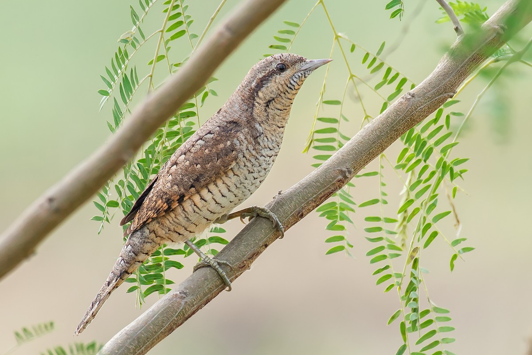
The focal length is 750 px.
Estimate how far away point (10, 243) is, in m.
0.177
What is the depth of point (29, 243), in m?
0.177
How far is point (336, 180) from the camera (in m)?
0.305
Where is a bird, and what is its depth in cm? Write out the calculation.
Pixel: (213, 170)
Endpoints: (76, 334), (306, 59)
Size in pixels = sqrt((306 - 76)^2 + (334 - 59)^2) = 359 px
Real size: about 16.0 cm
Depth = focal length * real size / size in pixels = 750 * 16.0 / 359 = 33.4 cm
